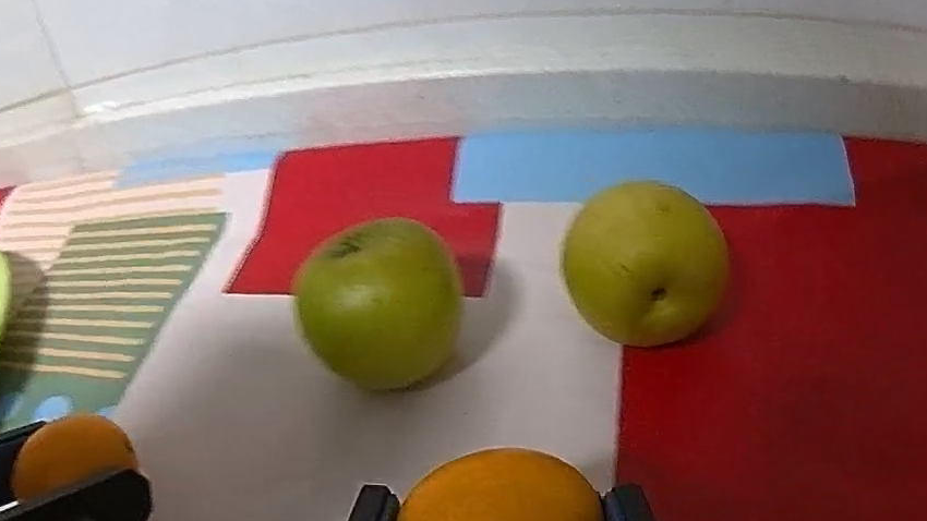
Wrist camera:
the green apple located at x=643, y=253 real width	4.7 cm
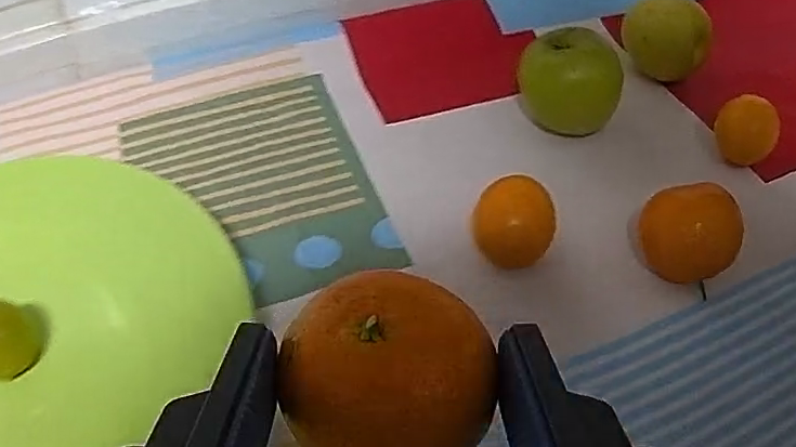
the smaller orange located at x=511, y=214 real width	3.2 cm
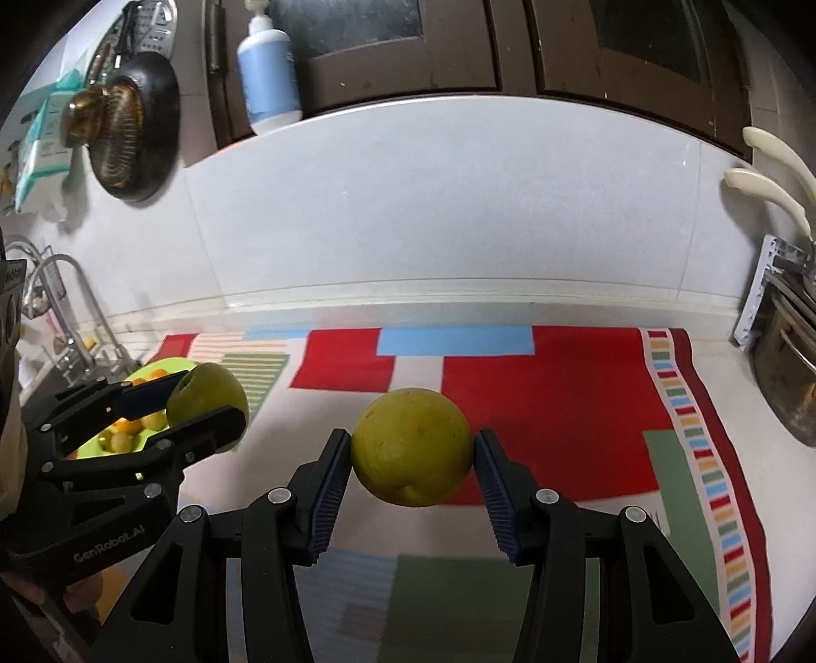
the yellow-green fruit located at x=412, y=442 real width	4.5 cm
